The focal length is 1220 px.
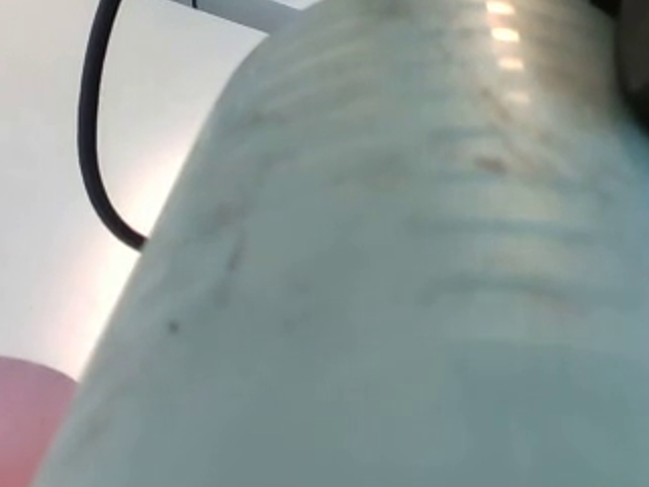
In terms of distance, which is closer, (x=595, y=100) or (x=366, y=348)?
(x=366, y=348)

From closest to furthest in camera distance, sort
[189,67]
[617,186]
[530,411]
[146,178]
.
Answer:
[530,411], [617,186], [146,178], [189,67]

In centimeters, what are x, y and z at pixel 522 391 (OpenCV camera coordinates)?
(1.7, 1.3, 10.7)

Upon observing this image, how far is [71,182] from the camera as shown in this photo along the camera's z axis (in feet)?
2.264

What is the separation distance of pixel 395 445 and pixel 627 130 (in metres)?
0.060

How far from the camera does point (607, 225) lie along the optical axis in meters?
0.129

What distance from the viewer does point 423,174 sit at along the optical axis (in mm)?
127

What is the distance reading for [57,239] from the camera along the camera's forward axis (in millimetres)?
641

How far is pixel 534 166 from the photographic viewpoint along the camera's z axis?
129mm

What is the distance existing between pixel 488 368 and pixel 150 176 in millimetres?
637

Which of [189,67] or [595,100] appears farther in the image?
[189,67]

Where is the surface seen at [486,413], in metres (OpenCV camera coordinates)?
(0.014, 0.014, 0.104)

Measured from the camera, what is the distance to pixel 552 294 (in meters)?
0.117

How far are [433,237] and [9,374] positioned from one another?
33.7 centimetres

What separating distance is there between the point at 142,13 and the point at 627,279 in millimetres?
828

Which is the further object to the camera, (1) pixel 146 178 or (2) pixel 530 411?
(1) pixel 146 178

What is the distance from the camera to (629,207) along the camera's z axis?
0.436ft

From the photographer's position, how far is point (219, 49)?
3.012 ft

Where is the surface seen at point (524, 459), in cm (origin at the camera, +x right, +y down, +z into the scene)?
(1.7, 1.8, 10.3)

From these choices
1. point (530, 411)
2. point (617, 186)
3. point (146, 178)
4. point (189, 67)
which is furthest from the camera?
point (189, 67)

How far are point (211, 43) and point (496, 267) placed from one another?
0.828 meters

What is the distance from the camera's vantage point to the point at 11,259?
2.009 feet
